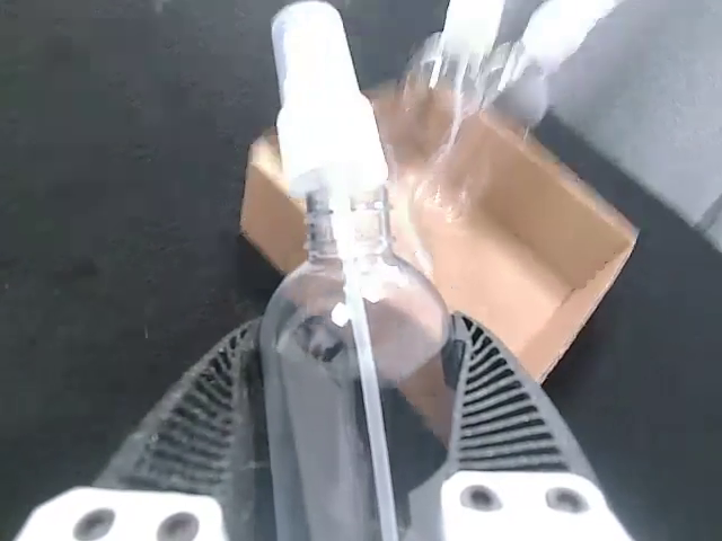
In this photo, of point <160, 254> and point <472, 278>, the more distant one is point <472, 278>.
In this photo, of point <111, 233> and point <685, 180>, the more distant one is point <685, 180>.
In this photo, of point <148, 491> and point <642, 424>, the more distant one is point <642, 424>.
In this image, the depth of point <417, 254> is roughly 29.0 cm.
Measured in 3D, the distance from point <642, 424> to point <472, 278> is 11.4 cm.
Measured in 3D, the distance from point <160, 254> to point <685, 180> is 62.2 cm.
